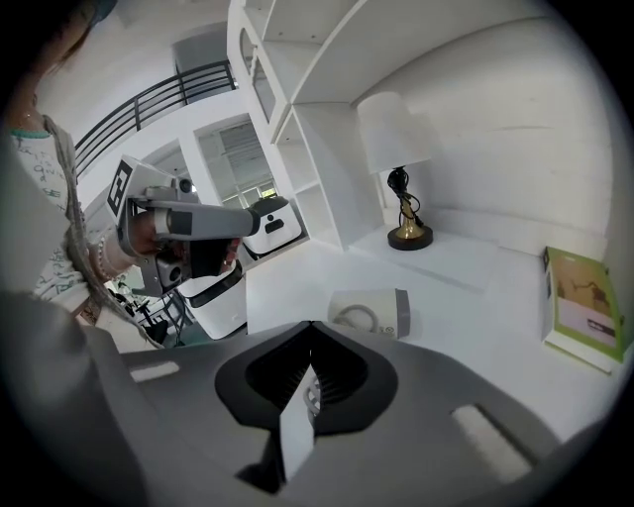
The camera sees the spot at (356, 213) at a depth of 506 millimetres.
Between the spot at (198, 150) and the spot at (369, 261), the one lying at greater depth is the spot at (198, 150).
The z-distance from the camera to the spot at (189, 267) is 150 millimetres.
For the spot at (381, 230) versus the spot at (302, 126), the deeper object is the spot at (381, 230).
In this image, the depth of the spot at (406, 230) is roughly 381 millimetres.
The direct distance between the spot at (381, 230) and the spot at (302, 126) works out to 441 millimetres.
